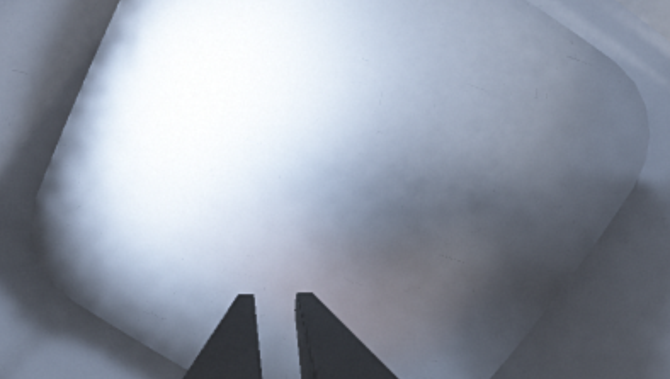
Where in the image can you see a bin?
(322, 145)

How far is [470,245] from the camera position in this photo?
0.526 feet

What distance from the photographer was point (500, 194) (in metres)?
0.156

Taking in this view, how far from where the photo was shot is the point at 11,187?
14.3 centimetres

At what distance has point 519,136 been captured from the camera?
15.2 centimetres
